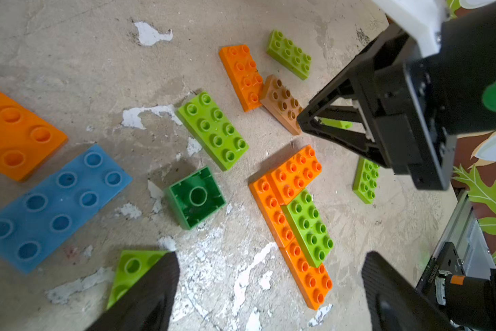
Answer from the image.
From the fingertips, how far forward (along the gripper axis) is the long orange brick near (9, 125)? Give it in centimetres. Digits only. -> 5.1
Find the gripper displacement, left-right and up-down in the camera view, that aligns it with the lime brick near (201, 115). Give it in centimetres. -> left 6.2; up 1.5
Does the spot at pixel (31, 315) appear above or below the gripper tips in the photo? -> below
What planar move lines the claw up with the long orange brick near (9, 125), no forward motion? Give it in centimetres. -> left 14.4; up 3.7
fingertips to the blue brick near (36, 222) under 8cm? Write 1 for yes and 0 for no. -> 0
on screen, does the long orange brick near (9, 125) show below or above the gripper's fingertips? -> above
